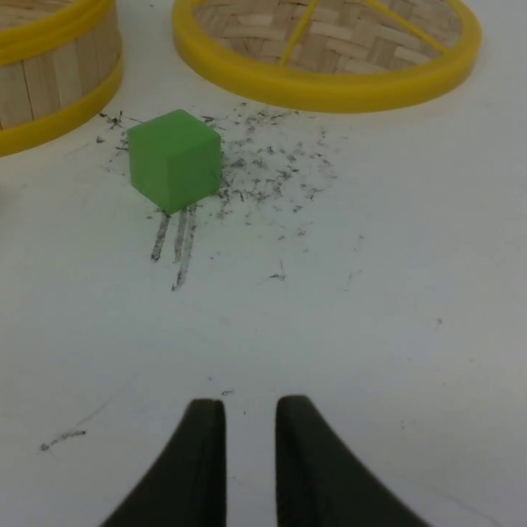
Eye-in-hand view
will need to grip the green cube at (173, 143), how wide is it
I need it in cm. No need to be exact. 5 cm or so.
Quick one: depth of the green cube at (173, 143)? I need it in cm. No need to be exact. 32 cm, roughly.
